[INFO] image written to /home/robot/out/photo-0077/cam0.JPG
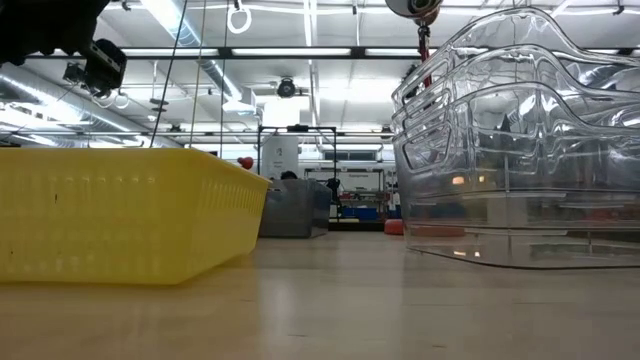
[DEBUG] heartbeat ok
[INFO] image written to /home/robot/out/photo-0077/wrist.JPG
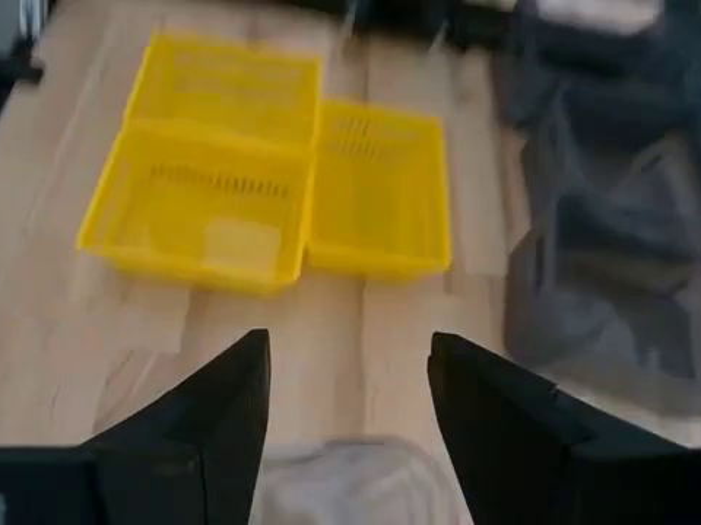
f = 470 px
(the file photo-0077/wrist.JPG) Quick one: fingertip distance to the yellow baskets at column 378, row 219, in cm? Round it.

33 cm

